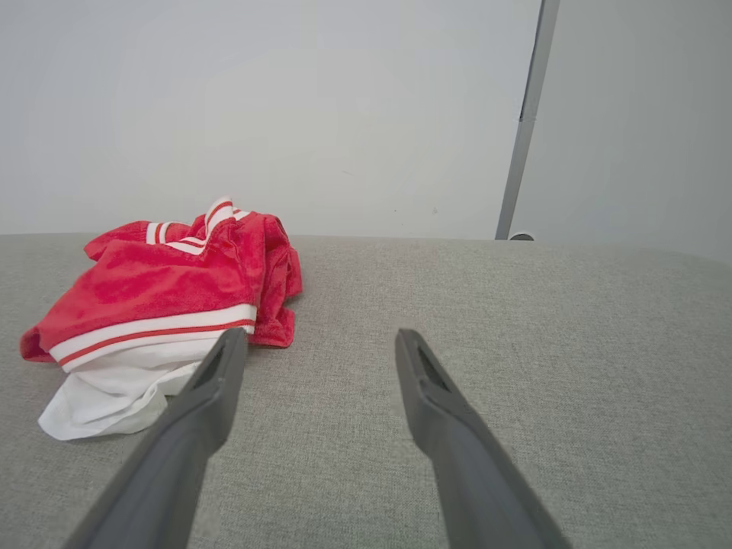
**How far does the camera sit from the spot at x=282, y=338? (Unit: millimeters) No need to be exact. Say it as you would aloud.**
Two hundred fifty-three millimetres.

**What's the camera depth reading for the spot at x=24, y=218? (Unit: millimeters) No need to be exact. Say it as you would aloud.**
Six hundred sixty-three millimetres.

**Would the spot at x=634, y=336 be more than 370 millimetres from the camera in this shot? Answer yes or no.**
No.

